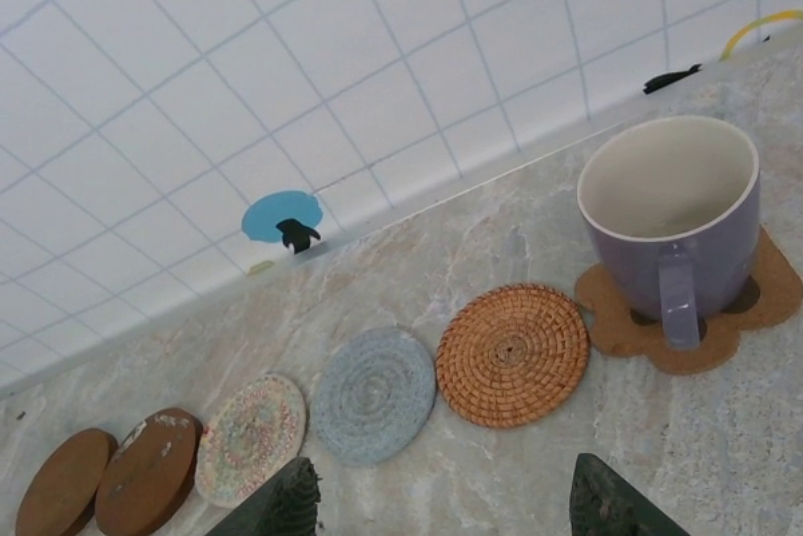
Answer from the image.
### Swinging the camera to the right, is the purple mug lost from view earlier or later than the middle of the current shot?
later

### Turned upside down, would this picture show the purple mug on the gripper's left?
yes

